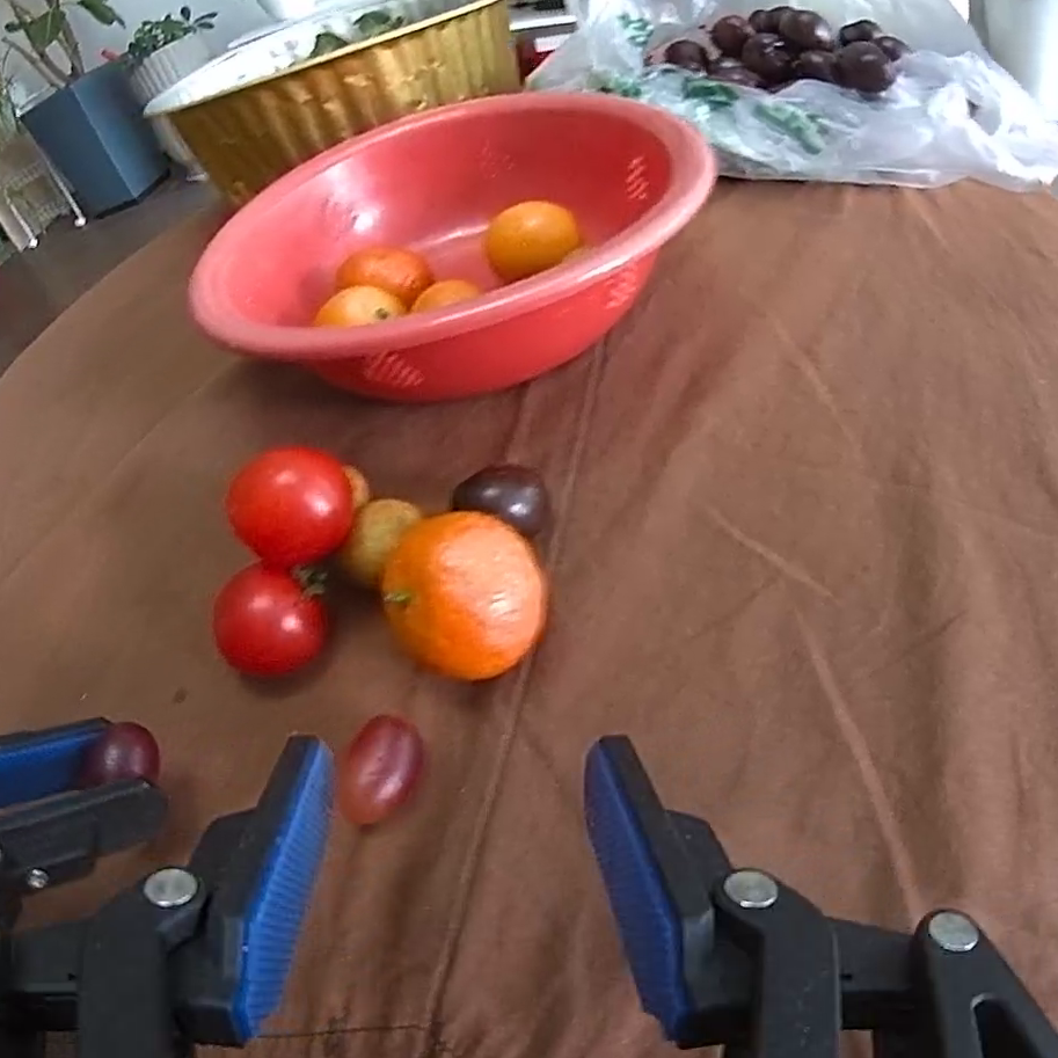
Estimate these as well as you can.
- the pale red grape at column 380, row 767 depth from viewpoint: 16 cm
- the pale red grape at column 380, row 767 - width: 2 cm
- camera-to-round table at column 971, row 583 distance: 15 cm
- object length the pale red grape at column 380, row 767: 3 cm
